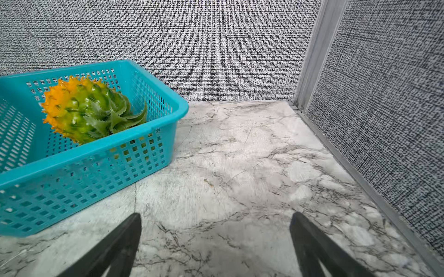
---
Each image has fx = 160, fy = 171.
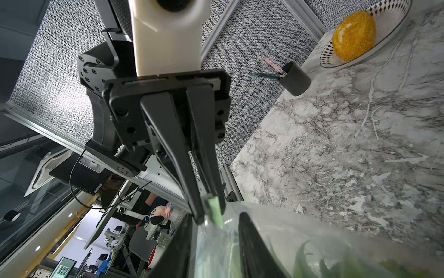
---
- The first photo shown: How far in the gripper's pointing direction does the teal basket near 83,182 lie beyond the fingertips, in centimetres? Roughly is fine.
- 7 centimeters.
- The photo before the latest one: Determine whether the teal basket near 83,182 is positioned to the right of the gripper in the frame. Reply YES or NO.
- NO.
